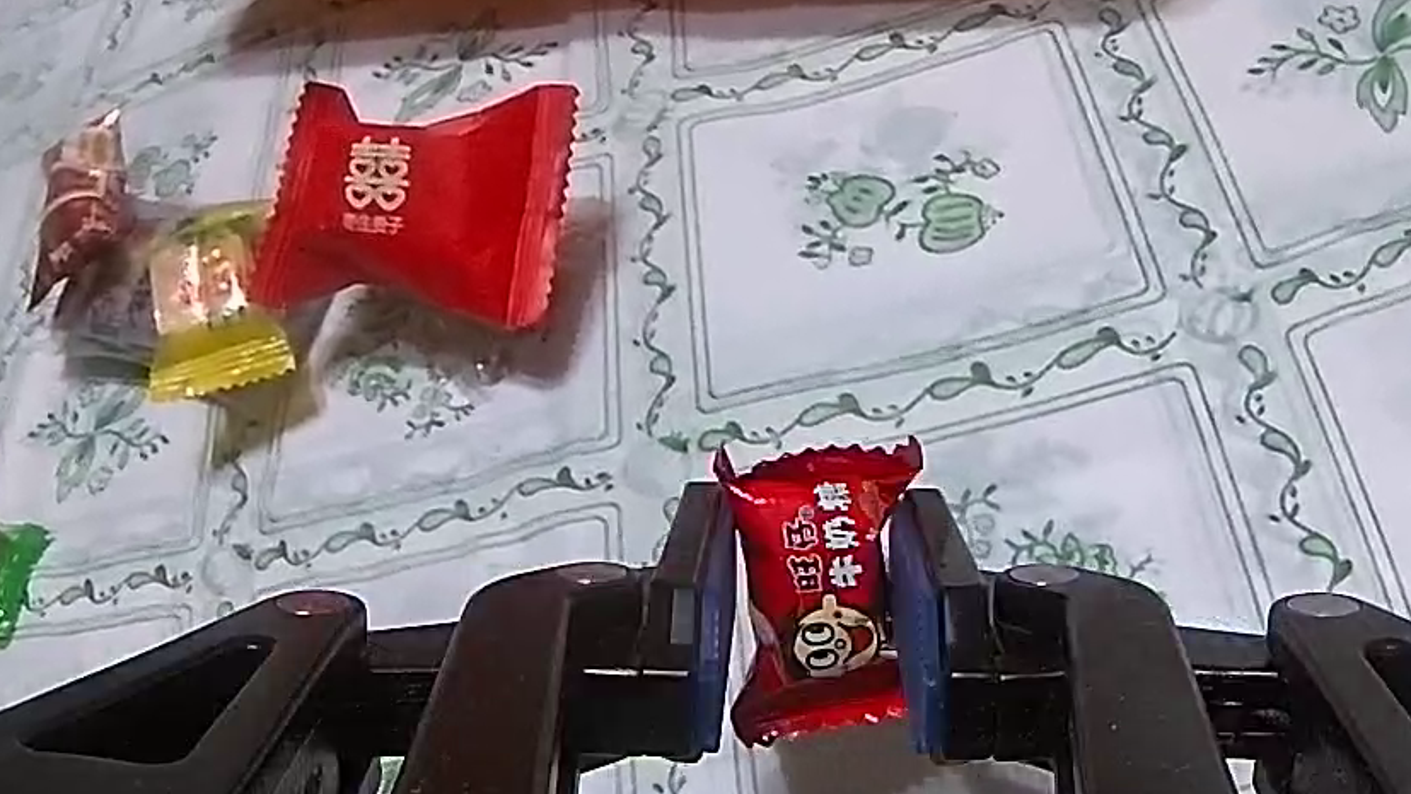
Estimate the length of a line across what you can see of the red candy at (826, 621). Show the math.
Real span ≈ 3.0 cm
Opposite edges: (817, 449), (832, 726)
Span in pixels = √((832 − 817)² + (726 − 449)²) = 277 px
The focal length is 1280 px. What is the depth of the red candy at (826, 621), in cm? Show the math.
Distance = focal length × real span / span in pixels = 1280 × 3.0 / 277 = 13.9 cm
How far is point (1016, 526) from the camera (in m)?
0.199
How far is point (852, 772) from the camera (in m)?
0.180
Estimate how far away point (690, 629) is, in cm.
9.3
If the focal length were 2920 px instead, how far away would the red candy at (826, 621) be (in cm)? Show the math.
Distance = focal length × real span / span in pixels = 2920 × 3.0 / 277 = 31.6 cm
